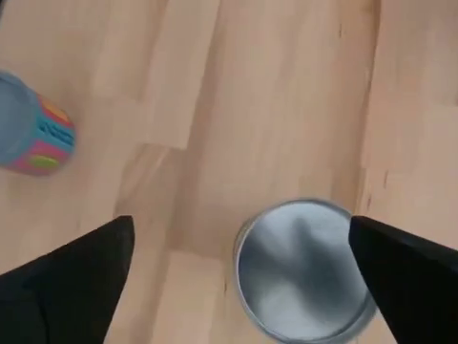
Question: Of the teal-and-pink can at [5, 124] or the silver-topped can at [301, 275], which one would someone be wrong to call the one on the left in this photo?
Options: the teal-and-pink can | the silver-topped can
Answer: the silver-topped can

Question: In image pixels, stepping by dx = x of the teal-and-pink can at [5, 124] minus x of the silver-topped can at [301, 275] moves you which way, right or left?
Options: left | right
Answer: left

